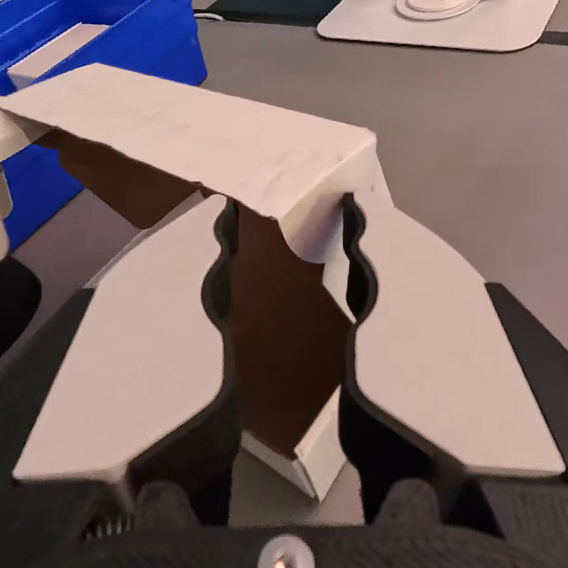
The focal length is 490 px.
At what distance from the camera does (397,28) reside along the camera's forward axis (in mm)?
466

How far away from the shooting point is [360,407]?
0.074 m

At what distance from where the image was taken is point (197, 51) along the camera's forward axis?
0.470 metres

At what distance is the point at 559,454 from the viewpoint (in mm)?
67

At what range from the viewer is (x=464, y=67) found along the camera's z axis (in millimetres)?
408

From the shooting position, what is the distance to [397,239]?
107 mm

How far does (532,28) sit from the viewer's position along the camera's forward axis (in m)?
0.414

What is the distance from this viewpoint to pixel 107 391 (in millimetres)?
77
